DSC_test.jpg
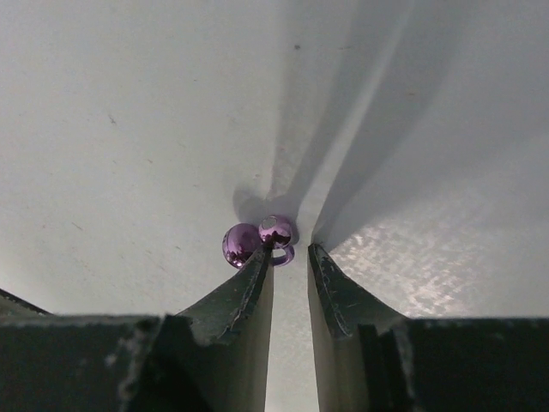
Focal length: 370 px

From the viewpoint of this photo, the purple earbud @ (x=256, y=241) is 6 in away.
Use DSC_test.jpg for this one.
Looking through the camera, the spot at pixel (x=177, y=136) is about 5 in away.
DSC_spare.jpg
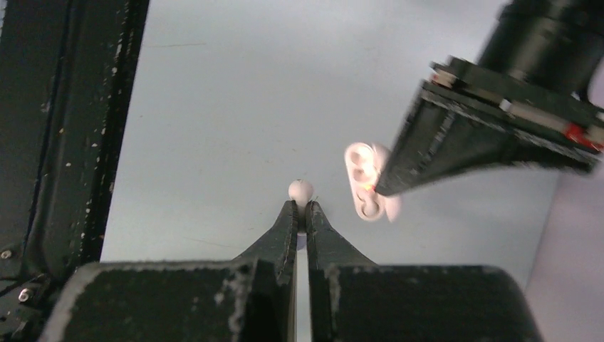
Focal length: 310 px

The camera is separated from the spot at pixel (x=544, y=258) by 21 in.
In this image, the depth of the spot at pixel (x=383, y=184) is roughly 9 in.
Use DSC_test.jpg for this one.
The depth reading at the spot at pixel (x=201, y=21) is 4 in.
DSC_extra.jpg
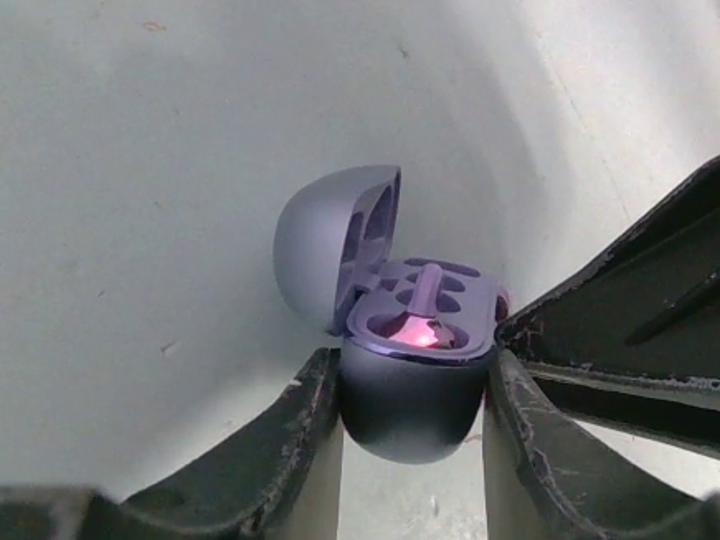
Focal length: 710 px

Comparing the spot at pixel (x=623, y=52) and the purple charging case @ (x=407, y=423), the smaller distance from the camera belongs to the purple charging case @ (x=407, y=423).
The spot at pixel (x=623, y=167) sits 10 in from the camera.
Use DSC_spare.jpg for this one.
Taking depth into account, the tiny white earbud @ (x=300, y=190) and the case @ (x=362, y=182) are 4 in apart.
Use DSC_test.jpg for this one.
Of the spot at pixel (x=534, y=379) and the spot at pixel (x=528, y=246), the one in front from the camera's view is the spot at pixel (x=534, y=379).
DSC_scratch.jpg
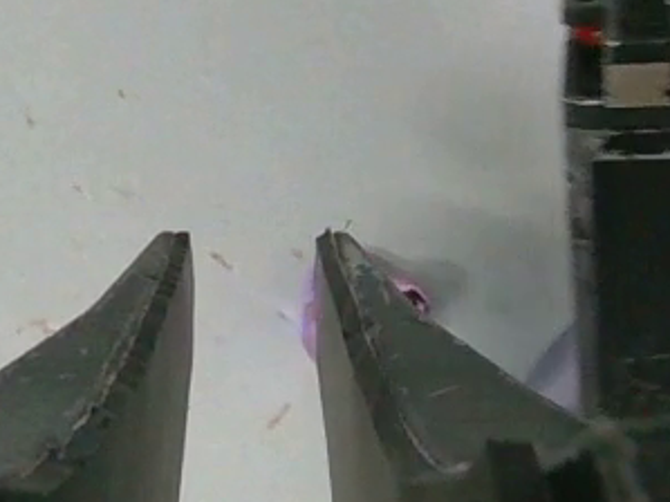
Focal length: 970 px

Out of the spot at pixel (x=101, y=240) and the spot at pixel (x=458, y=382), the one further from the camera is the spot at pixel (x=101, y=240).
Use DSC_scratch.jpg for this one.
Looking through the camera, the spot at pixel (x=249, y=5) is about 8 in away.
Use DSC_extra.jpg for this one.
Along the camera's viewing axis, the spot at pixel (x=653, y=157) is 11 in out.
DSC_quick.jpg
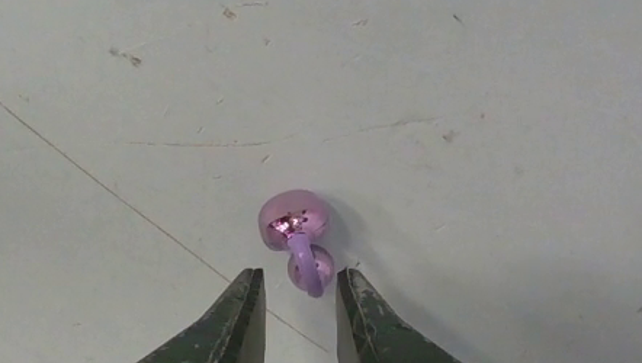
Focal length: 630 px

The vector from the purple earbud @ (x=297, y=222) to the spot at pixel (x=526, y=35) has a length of 3 in.
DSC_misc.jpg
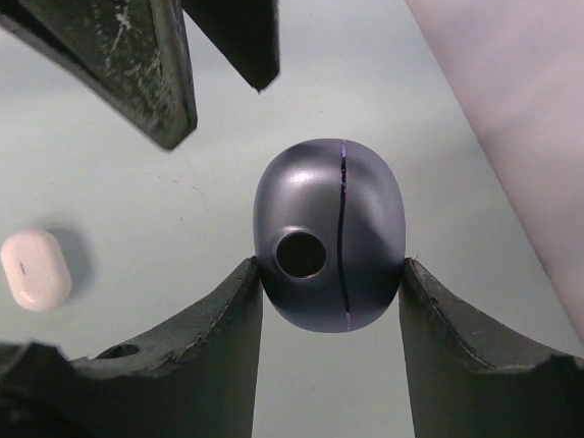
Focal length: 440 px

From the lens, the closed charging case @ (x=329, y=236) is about 5 in away.
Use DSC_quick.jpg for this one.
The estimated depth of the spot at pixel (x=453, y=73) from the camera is 6 in.
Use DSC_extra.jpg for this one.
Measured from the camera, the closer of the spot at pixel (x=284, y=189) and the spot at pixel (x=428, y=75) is the spot at pixel (x=284, y=189).
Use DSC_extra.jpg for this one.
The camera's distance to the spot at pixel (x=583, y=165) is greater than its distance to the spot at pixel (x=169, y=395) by 4 in.
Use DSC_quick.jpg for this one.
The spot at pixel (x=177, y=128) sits 6 in from the camera.
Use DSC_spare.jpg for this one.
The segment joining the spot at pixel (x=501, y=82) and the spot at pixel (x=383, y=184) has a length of 4 in.
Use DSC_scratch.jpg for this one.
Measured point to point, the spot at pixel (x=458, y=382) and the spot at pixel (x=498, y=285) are 6 in apart.
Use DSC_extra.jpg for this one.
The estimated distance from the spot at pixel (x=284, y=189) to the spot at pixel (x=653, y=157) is 7 in.
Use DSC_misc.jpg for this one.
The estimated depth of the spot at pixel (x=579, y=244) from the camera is 20 in.
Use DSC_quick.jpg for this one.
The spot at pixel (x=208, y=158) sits 6 in from the camera.
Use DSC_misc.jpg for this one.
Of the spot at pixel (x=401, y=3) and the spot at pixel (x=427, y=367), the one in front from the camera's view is the spot at pixel (x=427, y=367).
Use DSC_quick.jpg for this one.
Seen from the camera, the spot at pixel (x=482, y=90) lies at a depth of 6 in.
